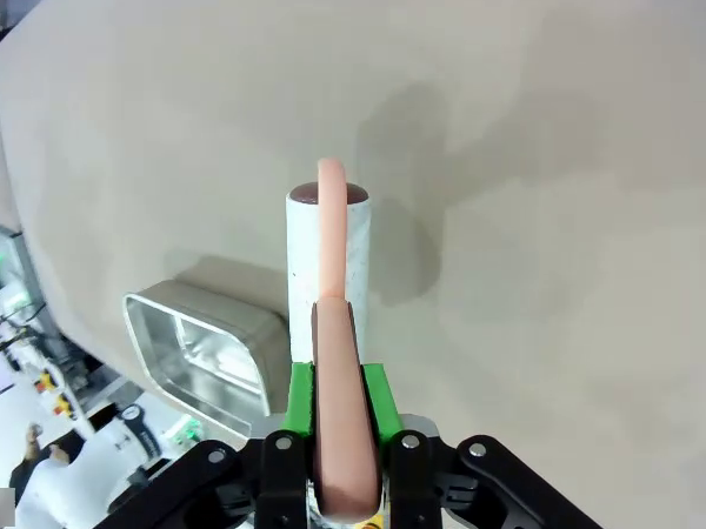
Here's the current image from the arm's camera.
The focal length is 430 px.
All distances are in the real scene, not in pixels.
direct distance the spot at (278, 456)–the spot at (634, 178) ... 21.1 cm
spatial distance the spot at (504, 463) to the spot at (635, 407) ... 20.8 cm
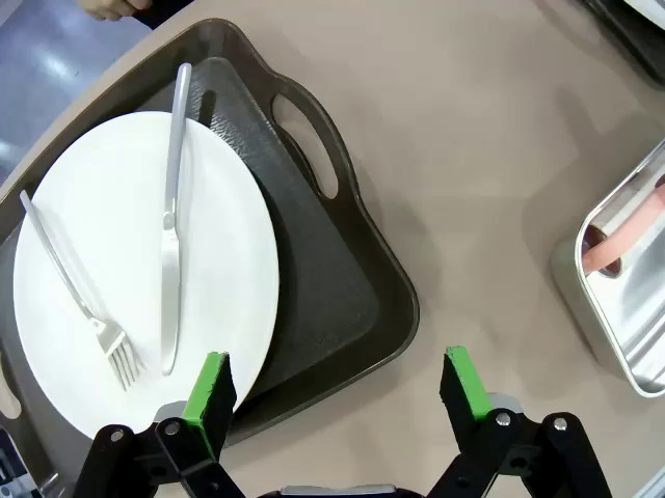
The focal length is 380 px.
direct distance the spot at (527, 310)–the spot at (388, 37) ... 22.4 cm
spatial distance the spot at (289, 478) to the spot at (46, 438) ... 25.3 cm
